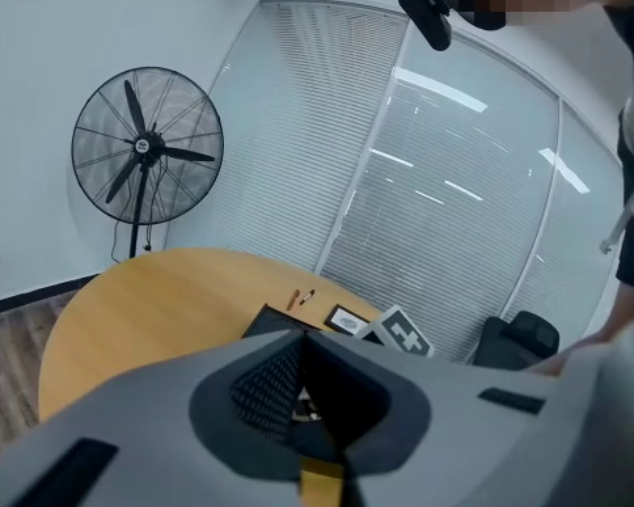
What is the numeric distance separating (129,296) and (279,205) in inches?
31.71

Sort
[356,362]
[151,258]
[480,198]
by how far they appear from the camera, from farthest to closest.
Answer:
1. [480,198]
2. [151,258]
3. [356,362]

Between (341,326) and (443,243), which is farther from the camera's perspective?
(443,243)

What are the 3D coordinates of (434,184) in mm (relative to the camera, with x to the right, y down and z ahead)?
(582, -330, 869)

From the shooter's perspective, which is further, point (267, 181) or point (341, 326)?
point (267, 181)

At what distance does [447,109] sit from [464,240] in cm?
68.4

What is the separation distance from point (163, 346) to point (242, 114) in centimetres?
119.3

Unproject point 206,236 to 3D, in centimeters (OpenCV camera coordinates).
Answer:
(-68.9, -9.8, 112.0)

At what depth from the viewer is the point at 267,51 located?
83.5 centimetres

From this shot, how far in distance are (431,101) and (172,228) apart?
175.9 centimetres

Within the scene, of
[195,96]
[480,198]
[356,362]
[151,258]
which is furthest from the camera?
[480,198]

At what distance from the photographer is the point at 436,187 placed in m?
0.871

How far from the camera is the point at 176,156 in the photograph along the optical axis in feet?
2.489

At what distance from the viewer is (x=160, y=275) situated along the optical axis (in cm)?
43.6

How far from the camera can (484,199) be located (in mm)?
838

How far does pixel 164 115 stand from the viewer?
646mm

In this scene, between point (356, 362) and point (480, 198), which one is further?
point (480, 198)

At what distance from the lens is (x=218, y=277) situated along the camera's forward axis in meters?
0.569

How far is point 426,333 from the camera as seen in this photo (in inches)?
39.99

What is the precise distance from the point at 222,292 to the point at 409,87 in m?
1.257

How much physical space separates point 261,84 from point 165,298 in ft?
3.965

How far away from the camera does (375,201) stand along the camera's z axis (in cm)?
93.2

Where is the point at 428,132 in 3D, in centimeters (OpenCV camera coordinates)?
(57.3, -58.9, 82.1)
